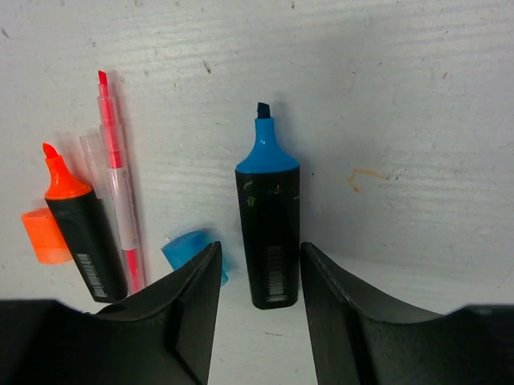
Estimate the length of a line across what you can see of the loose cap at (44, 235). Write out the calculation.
Actual span ~ 3.4 cm
Endpoints: (34, 209), (56, 263)
Apparent span = sqrt((56 - 34)**2 + (263 - 209)**2) = 58 px
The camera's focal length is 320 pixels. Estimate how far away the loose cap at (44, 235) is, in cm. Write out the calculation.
Distance = focal length * actual span / apparent span = 320 * 3.4 / 58 = 18.8 cm
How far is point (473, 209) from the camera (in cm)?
13.0
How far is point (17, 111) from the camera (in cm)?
16.7
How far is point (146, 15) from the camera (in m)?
0.13
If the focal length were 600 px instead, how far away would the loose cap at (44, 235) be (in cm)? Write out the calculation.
Distance = focal length * actual span / apparent span = 600 * 3.4 / 58 = 35.2 cm
